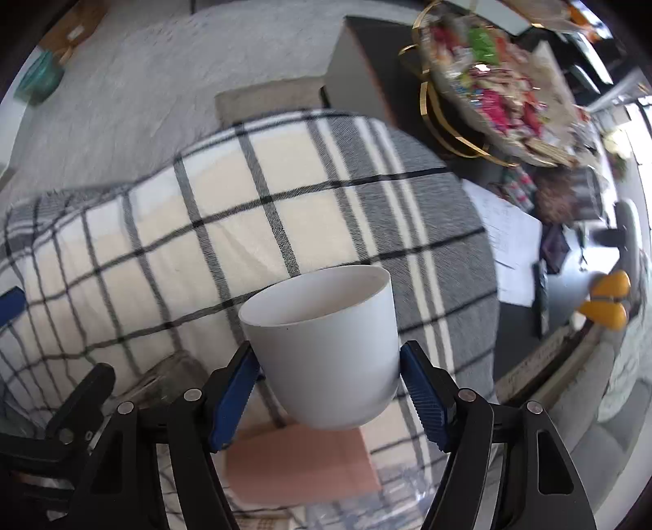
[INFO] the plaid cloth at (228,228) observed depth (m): 0.165
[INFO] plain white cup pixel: (326,346)
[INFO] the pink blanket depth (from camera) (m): No pink blanket in view
